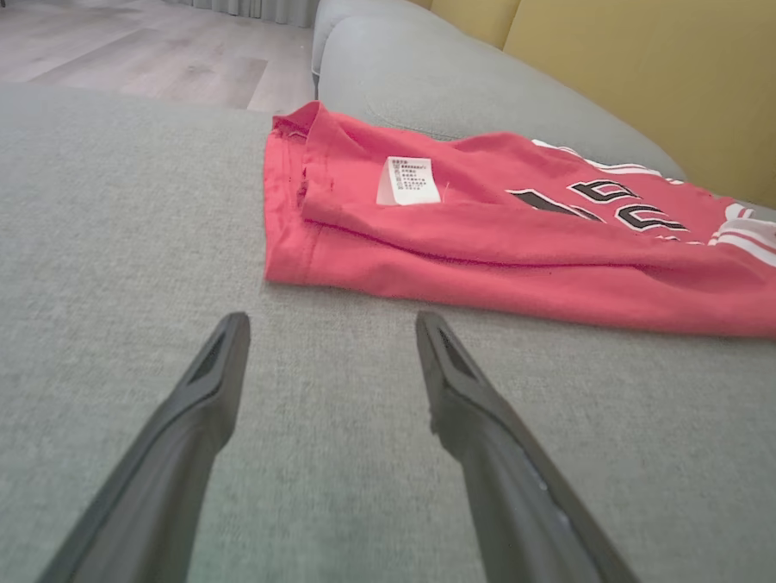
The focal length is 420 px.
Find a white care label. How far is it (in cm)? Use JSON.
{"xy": [408, 187], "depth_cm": 23.3}
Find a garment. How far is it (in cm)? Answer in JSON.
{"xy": [561, 236], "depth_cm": 22.5}
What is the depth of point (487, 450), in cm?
7.1
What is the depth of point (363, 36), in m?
1.03
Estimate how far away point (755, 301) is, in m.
0.22
